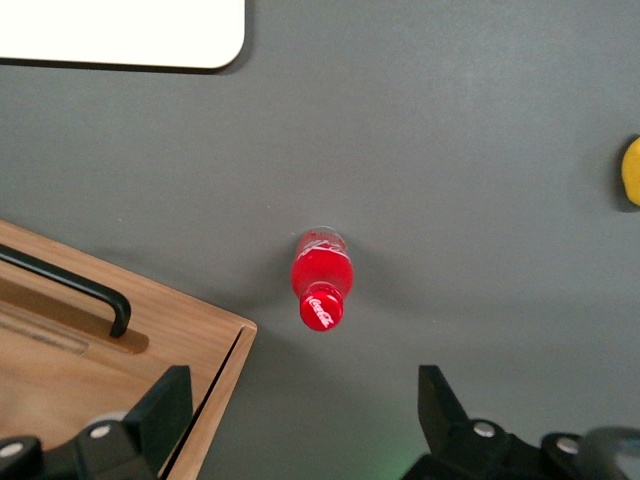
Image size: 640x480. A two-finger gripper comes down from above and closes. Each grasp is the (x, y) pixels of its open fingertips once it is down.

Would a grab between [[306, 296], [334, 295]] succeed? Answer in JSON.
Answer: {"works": false, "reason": "too_narrow"}

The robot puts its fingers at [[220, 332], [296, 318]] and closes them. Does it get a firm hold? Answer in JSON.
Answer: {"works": false, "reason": "finger_hits_object"}

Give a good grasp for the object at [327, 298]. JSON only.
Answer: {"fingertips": [[284, 298], [356, 293]]}

